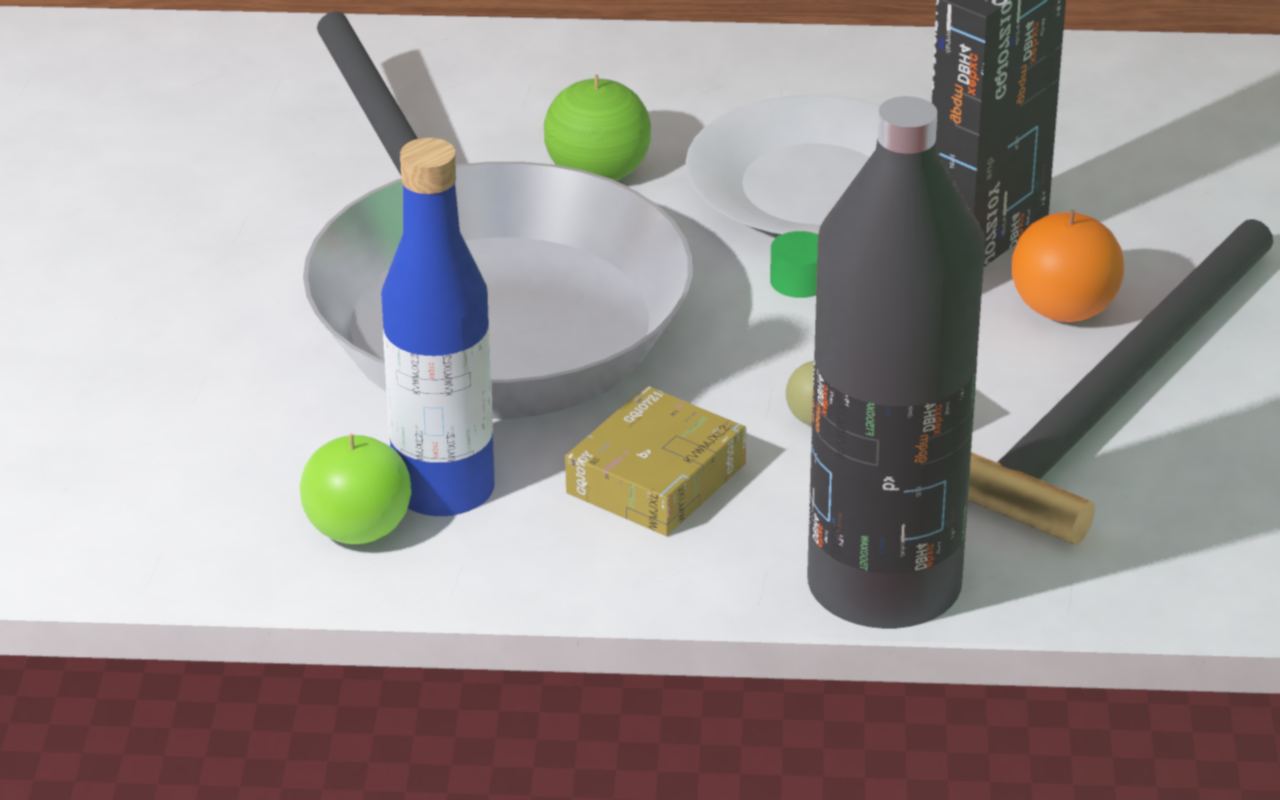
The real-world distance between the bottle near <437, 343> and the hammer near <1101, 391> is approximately 0.41 m.
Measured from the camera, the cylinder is 2.17 m away.
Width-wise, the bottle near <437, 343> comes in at 0.06 m.
